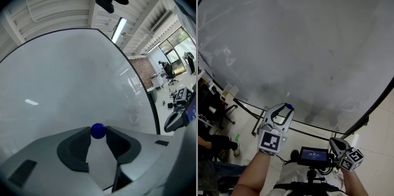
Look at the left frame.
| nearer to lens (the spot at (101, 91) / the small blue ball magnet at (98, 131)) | the small blue ball magnet at (98, 131) |
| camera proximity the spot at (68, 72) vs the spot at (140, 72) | the spot at (68, 72) |
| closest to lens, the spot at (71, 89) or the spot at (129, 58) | the spot at (71, 89) |
